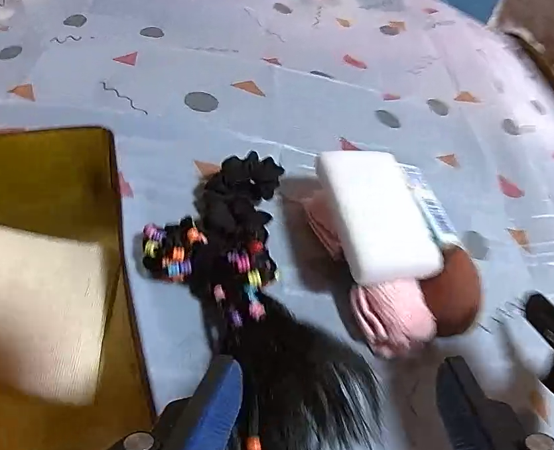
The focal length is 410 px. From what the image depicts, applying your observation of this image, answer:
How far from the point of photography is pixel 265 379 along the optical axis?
19.3cm

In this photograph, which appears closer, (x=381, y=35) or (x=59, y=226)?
(x=59, y=226)

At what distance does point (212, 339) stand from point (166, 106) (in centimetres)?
20.5

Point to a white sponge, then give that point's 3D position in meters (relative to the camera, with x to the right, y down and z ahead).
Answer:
(381, 215), at (0.063, -0.006, 0.244)

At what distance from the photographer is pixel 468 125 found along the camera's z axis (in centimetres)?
45.4

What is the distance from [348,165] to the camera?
0.265 meters

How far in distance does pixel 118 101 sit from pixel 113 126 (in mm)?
35

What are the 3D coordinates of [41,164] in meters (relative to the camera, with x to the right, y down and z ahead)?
(-0.149, -0.039, 0.224)

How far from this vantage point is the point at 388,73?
490mm

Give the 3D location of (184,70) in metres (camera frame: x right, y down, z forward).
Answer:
(-0.094, -0.150, 0.372)

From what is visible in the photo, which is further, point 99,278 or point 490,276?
point 490,276

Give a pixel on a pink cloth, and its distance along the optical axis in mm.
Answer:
(394,315), 230 mm

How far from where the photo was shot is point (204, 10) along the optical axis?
0.473 m

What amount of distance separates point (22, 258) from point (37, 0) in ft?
1.329

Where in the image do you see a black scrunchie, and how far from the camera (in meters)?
[248,182], 0.264 meters

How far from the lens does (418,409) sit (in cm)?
22.6

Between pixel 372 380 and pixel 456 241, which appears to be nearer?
pixel 372 380

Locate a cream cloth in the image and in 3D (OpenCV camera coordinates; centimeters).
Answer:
(22,301), at (-13.1, 3.6, 17.7)

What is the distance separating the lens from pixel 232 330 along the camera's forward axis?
20.9 centimetres

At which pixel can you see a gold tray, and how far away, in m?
[16,441], 0.152 m

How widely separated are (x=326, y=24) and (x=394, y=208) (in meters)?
0.423

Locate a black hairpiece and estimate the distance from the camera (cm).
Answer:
(281, 354), 20.0 cm

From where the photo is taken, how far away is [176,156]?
0.971ft
